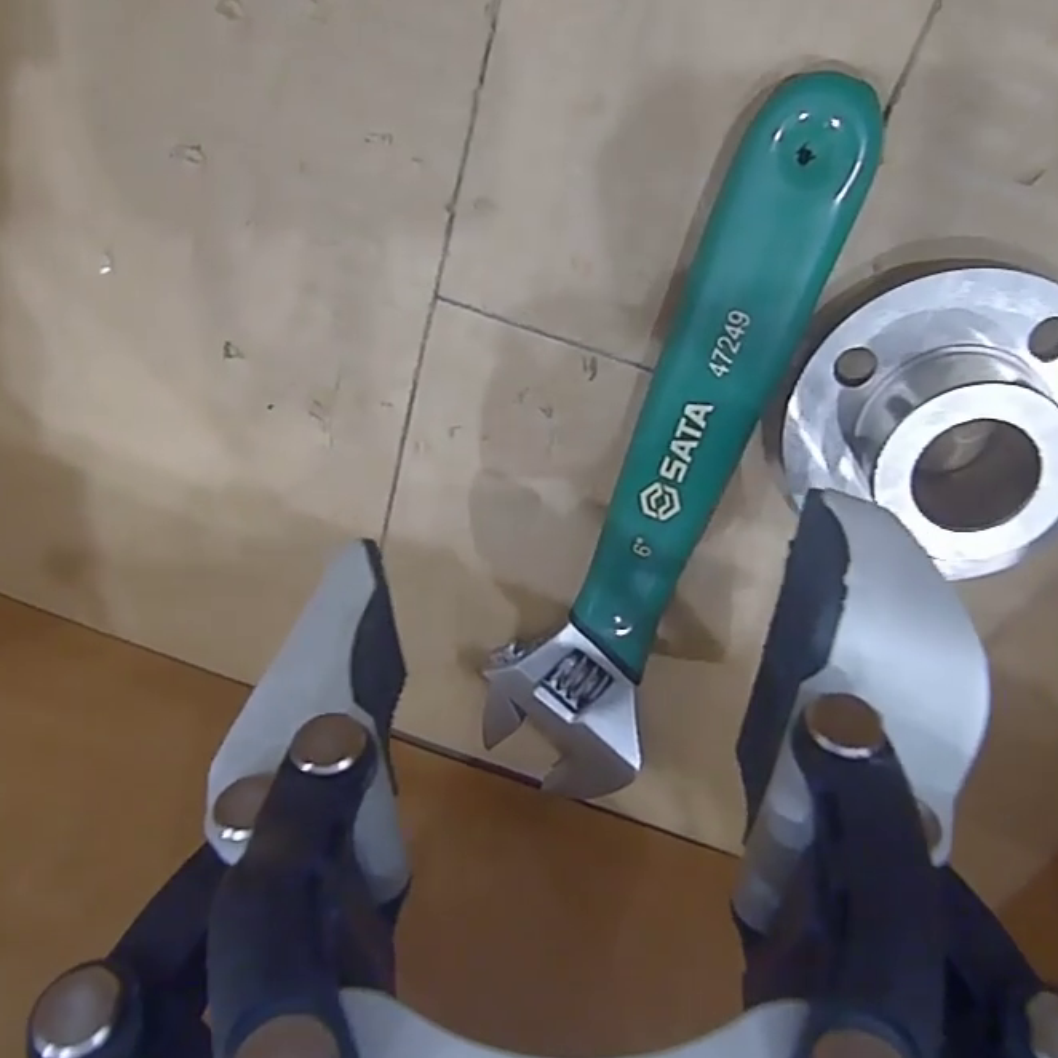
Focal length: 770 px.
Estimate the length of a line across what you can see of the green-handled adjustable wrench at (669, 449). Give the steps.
Physical size ≈ 13.3 cm
Edges: (553, 744), (818, 72)
Size in the image = √((818 − 553)² + (744 − 72)²) = 722 px
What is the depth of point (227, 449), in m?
0.162
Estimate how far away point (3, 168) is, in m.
0.141
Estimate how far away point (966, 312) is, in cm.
11.6
